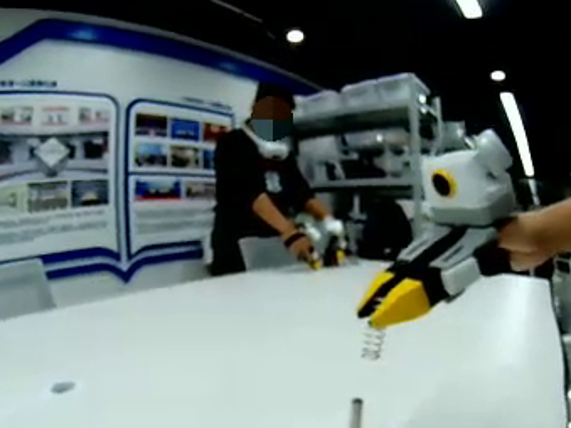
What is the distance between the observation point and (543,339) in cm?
56.7

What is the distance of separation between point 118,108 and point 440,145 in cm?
249.0

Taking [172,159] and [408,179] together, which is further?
[172,159]

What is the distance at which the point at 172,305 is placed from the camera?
2.982ft

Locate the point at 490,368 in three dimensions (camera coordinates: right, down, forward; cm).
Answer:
(33.3, 22.8, 46.3)

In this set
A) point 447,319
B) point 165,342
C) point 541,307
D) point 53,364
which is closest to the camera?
point 53,364

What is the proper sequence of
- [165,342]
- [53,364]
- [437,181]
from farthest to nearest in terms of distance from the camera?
1. [165,342]
2. [53,364]
3. [437,181]

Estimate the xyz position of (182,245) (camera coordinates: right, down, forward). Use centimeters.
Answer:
(-74.9, 21.0, 253.2)

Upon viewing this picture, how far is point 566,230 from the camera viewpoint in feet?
0.88

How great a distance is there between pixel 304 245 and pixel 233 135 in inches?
23.89

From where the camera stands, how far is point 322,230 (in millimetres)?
1637

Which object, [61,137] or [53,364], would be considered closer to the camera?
[53,364]

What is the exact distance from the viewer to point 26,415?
31.5 cm

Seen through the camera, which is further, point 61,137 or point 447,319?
point 61,137

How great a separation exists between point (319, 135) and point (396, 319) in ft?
10.40

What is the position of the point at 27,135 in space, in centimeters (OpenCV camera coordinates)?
(-150.5, -56.6, 170.2)

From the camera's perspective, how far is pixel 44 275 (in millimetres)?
982

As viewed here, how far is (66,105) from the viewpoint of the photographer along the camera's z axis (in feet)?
6.20

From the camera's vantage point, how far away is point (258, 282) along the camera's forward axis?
4.085 ft

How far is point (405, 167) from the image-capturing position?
2391 mm

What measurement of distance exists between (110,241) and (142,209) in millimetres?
314

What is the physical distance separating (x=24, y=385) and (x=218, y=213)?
1.28 meters

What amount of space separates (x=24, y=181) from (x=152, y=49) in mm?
1312
